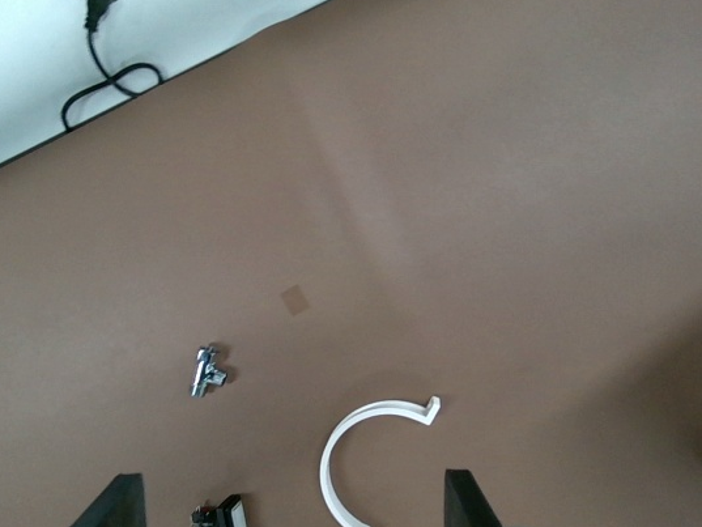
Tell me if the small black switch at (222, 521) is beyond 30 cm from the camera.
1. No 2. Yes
2.

